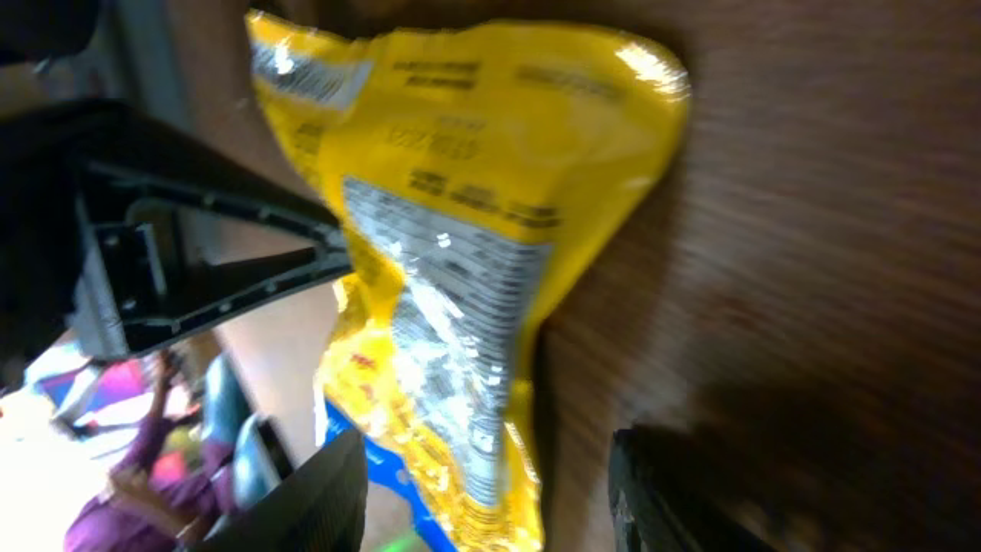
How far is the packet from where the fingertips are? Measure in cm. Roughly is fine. 6
